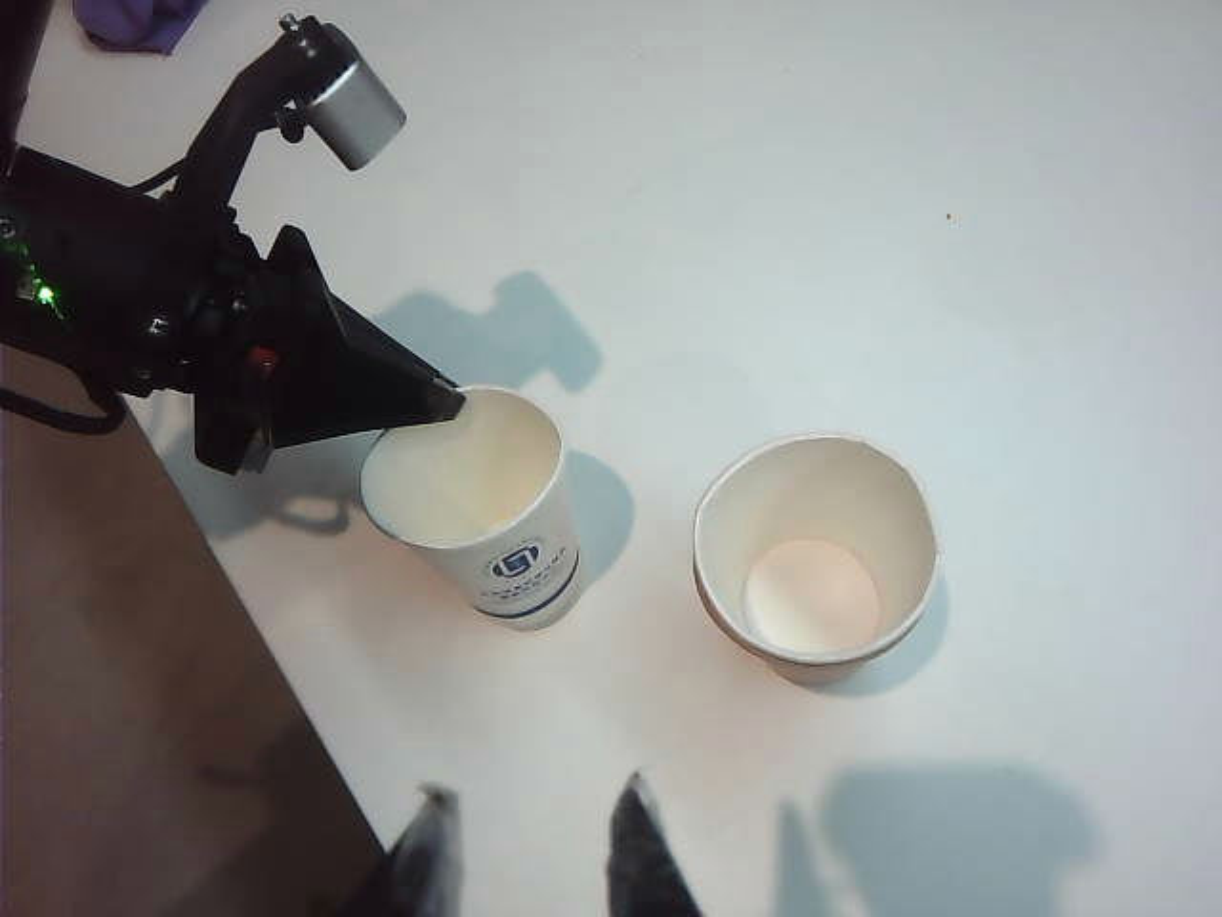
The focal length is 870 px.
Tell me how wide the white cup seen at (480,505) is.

8.8 cm.

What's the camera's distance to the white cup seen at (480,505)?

35.6 cm.

